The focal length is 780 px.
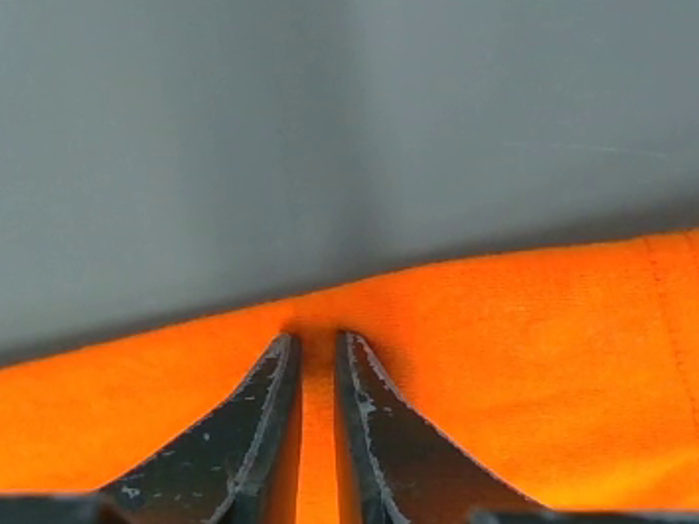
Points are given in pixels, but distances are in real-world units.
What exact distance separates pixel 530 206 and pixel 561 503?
0.193 feet

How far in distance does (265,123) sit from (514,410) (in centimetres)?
7.2

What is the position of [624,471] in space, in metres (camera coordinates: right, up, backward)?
(0.053, -0.040, -0.151)

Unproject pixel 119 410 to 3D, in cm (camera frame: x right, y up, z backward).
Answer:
(-4.6, -3.0, -15.5)

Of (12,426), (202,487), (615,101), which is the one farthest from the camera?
(12,426)

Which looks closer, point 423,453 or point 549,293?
point 423,453

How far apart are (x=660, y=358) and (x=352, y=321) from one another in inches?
2.27

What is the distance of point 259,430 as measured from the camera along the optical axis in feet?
0.313

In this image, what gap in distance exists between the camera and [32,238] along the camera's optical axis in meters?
0.151

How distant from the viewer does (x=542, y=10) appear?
0.433ft

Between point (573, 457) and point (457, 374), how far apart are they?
2.8 cm

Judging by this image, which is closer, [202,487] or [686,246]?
[202,487]

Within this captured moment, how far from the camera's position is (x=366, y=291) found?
14.6cm

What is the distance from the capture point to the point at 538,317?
0.145m

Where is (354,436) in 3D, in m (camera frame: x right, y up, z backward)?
(0.001, -0.022, -0.098)

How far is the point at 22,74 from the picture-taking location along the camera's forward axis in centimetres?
14.2

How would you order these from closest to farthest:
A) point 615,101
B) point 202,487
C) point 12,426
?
point 202,487 < point 615,101 < point 12,426

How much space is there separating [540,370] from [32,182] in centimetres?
10.4

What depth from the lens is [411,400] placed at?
15.2 cm

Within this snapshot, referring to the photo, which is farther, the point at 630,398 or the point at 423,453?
the point at 630,398

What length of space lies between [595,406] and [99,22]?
0.382 ft

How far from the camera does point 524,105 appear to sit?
13.7cm

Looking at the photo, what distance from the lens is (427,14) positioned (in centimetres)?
13.4
